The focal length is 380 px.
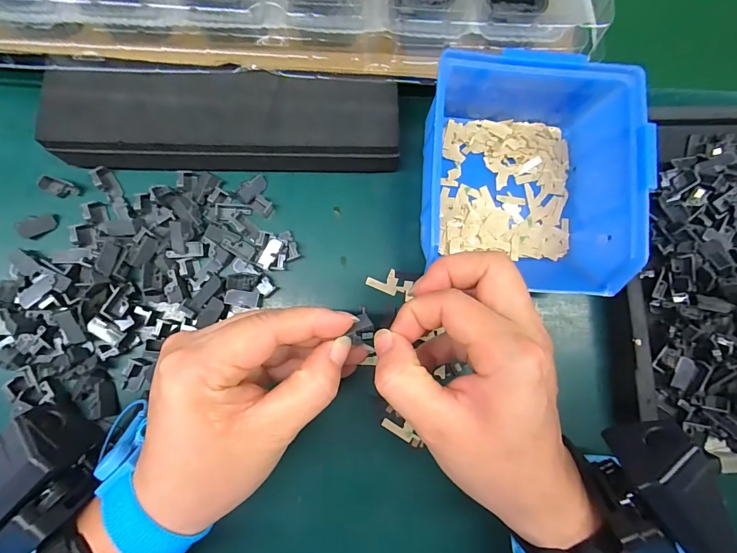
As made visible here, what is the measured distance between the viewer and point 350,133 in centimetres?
23.8

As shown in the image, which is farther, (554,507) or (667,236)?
(667,236)

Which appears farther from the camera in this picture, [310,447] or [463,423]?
[310,447]

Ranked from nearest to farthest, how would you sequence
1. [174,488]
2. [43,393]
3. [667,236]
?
[174,488], [43,393], [667,236]

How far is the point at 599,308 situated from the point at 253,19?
0.965 feet

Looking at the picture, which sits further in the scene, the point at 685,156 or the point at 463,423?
the point at 685,156

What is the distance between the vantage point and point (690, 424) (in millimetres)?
257

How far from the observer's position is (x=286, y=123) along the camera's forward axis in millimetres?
238

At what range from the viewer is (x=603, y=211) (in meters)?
0.24

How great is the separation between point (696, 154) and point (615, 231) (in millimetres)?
107

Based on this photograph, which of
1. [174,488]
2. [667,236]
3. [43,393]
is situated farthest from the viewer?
[667,236]

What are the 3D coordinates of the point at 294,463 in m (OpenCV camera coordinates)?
(-0.049, 0.124, 0.250)

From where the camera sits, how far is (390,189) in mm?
273

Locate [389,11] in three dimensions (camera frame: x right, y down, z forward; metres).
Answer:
(0.013, -0.158, 0.226)

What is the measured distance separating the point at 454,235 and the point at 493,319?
10.7 cm

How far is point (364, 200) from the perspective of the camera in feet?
0.89

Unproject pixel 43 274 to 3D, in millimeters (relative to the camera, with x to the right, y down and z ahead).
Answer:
(-204, -1, 238)

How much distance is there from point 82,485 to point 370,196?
224 mm

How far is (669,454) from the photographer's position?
15.2 centimetres

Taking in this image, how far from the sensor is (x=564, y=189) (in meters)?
0.27

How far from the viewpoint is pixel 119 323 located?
0.783 feet

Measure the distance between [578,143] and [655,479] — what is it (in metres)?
0.21
